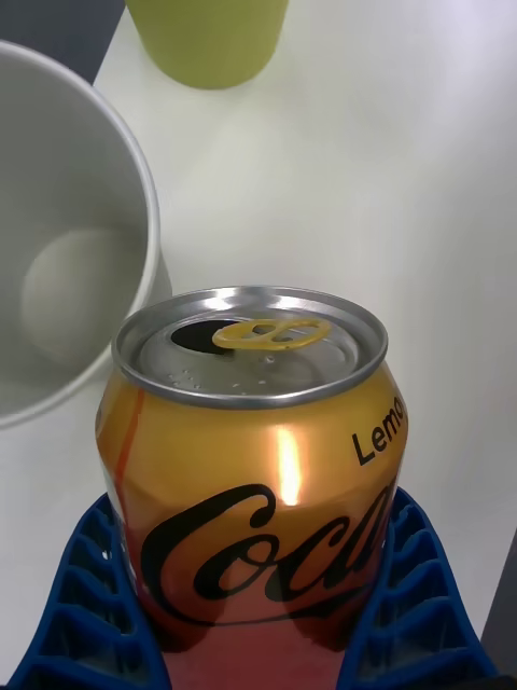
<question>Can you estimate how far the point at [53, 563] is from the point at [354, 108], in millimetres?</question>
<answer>586 millimetres</answer>
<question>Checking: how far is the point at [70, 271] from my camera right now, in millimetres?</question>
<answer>446 millimetres</answer>
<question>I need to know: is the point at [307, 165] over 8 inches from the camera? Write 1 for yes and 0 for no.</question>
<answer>1</answer>
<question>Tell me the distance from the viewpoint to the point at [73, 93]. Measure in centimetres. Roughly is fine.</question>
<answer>23 centimetres</answer>
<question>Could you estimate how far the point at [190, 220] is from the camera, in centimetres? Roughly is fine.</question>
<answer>46 centimetres</answer>
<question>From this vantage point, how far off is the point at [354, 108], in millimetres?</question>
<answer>477 millimetres</answer>
